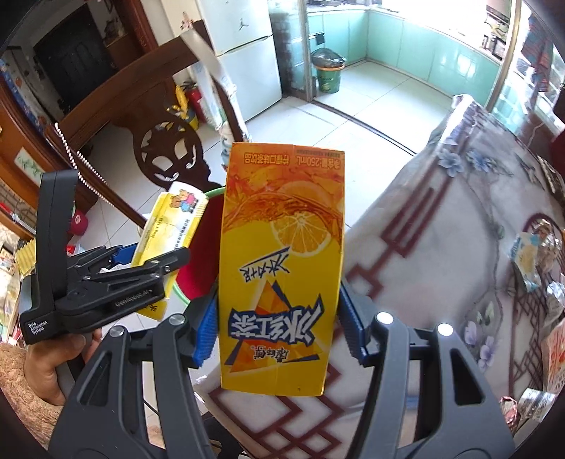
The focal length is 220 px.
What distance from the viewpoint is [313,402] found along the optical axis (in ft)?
0.532

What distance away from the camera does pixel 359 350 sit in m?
0.067

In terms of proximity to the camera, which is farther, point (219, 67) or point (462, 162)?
point (219, 67)

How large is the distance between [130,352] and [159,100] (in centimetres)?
48.4

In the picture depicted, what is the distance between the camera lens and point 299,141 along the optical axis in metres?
1.372

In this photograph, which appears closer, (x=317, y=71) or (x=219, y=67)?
(x=219, y=67)

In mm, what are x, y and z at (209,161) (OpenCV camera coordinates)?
(-492, -411, 1396)

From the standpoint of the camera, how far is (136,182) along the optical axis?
1.429m

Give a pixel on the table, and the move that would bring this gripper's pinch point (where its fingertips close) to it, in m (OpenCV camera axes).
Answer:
(441,247), offset (0.202, -0.003, 0.089)

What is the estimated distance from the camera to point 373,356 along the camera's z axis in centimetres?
6.1

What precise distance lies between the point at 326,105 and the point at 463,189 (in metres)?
1.568

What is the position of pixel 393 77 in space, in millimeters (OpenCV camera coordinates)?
(1227, -1583, 1758)

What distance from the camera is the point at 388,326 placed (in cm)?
6.9

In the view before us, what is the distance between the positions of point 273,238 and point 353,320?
0.049 m

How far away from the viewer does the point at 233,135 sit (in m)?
0.529

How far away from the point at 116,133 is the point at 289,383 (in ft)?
9.905

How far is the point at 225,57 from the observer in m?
1.048

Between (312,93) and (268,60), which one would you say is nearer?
(268,60)

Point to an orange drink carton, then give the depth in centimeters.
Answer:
[283,265], 9.4 centimeters
